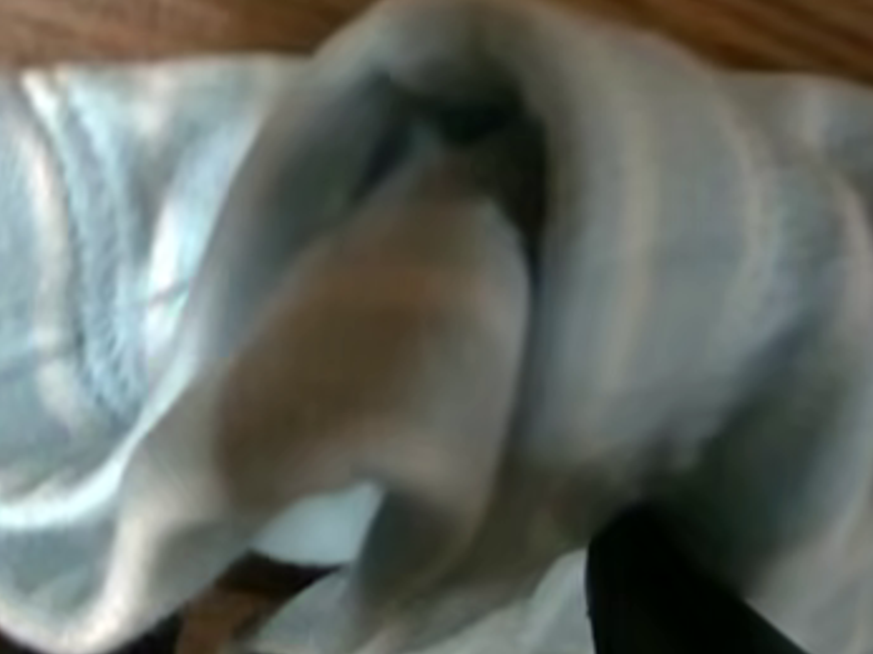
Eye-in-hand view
Judging by the wrist camera, the tool tip reaches alignment with the cloth located at (393, 298) by moving up.
From where the picture was taken, the cloth located at (393, 298) is about 3 inches away.
